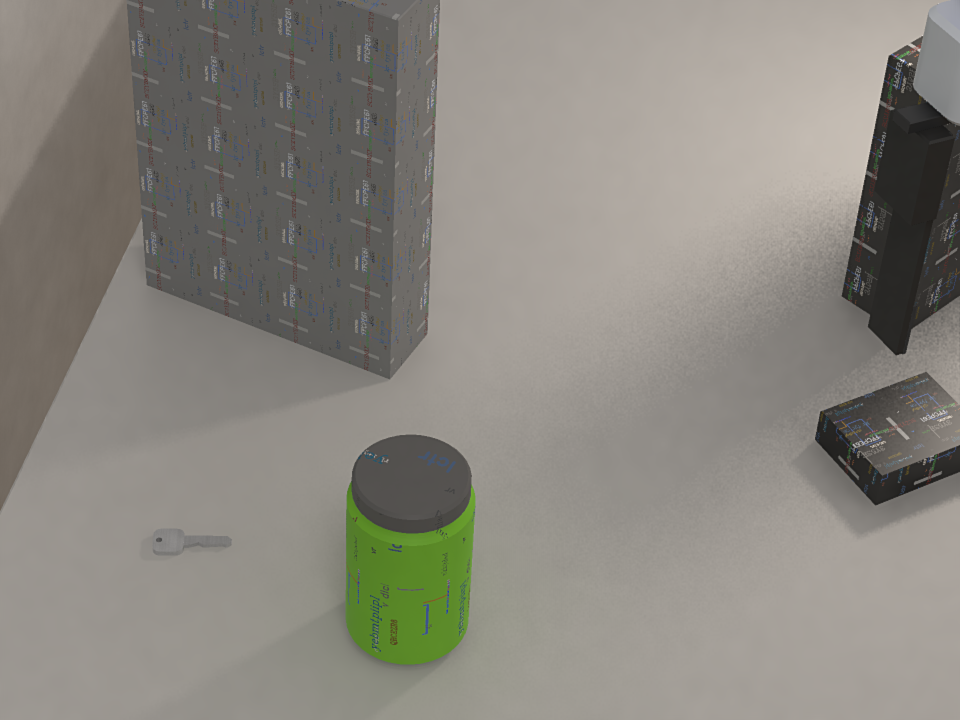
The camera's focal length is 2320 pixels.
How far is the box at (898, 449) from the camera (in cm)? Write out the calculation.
Actual span ≈ 7.3 cm
Edges: (875, 391), (914, 489)
Span in pixels = sqrt((914 - 875)^2 + (489 - 391)^2) = 105 px
Distance from the camera = focal length * actual span / span in pixels = 2320 * 7.3 / 105 = 161.3 cm
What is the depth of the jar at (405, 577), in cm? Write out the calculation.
Actual span ≈ 14.0 cm
Edges: (401, 663), (414, 435)
Span in pixels = sqrt((414 - 401)^2 + (663 - 435)^2) = 228 px
Distance from the camera = focal length * actual span / span in pixels = 2320 * 14.0 / 228 = 142.5 cm
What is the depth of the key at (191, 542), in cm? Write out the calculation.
Actual span ≈ 4.8 cm
Edges: (153, 542), (231, 542)
Span in pixels = 231 - 153 = 78 px
Distance from the camera = focal length * actual span / span in pixels = 2320 * 4.8 / 78 = 142.8 cm
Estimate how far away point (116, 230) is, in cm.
210.4
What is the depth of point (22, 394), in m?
1.905
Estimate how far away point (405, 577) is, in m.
1.327
